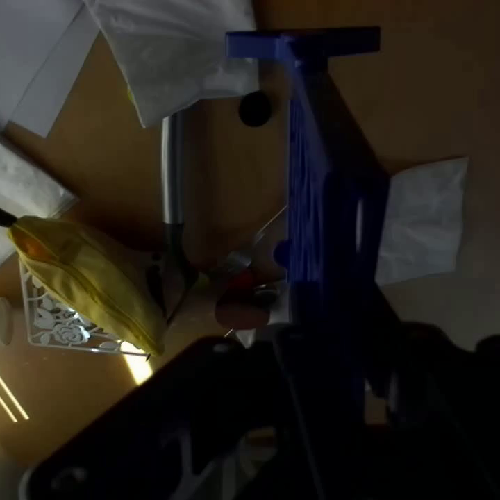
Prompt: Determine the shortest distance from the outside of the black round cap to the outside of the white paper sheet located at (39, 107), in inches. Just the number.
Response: 5.4

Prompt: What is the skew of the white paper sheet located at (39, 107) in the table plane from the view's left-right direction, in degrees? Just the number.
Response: 51

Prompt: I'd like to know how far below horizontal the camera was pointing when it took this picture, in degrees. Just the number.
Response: 49

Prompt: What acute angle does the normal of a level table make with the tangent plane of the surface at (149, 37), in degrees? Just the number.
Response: 60

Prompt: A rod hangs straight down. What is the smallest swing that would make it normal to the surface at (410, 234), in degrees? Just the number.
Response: 1

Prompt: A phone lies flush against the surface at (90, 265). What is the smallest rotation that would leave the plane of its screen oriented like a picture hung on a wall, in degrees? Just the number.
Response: 53

